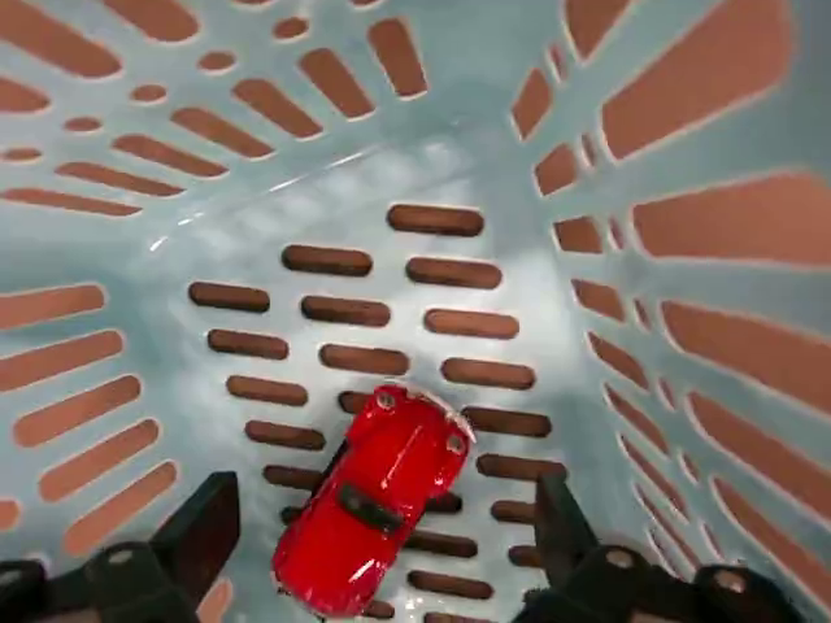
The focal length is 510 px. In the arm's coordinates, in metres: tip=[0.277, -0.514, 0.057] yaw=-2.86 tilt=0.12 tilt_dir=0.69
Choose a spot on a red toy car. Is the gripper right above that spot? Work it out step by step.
Red toy car: at (369, 500)
Spot straight below the gripper: (401, 454)
Gap right in the picture ≈ -0.011 m
Gap up in the picture ≈ -0.016 m
Picture right, in the arm's axes = (cos(yaw), sin(yaw)) = (cos(-2.86), sin(-2.86)) = (-0.961, -0.278)
Picture up, in the arm's axes = (-sin(yaw), cos(yaw)) = (0.278, -0.961)
Move = gap right × picture right + gap up × picture up = -0.011 × (-0.961, -0.278) + (-0.016) × (0.278, -0.961) = (0.006, 0.018) m
Goal = tip + move = (0.277, -0.514) + (0.006, 0.018) = (0.283, -0.496) m
Distance to move = √(0.006² + 0.018²) = 0.019 m
Lined up (within 0.02 m)? 0.019 < 0.02, so yes
